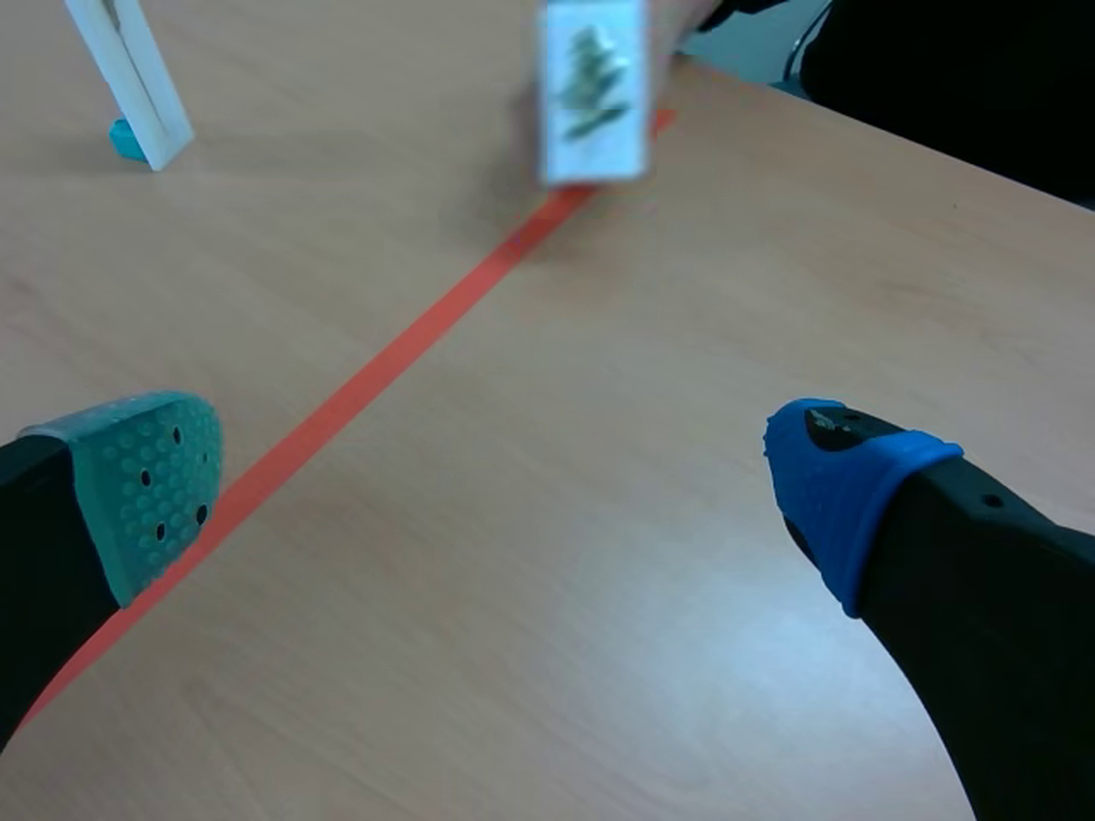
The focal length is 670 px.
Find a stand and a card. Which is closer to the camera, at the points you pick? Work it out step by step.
Stand: at (130, 77), depth: about 43.1 cm
Card: at (592, 88), depth: about 36.8 cm
Depths: 36.8 < 43.1
Closer to the camera: card
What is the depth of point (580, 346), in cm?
41.1
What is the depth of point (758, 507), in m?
0.36
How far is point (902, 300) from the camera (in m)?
0.45
